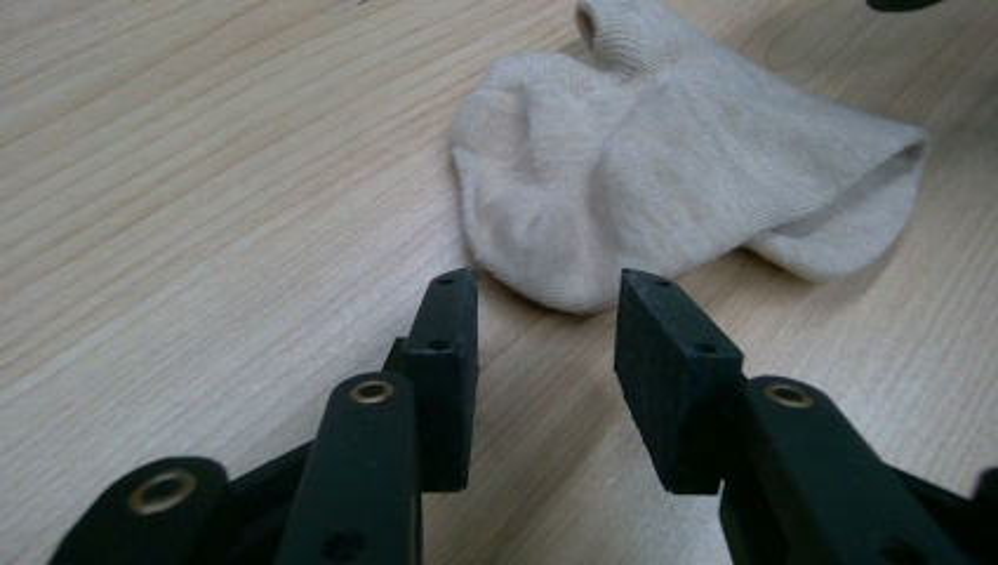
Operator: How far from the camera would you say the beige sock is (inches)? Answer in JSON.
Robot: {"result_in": 5.0}
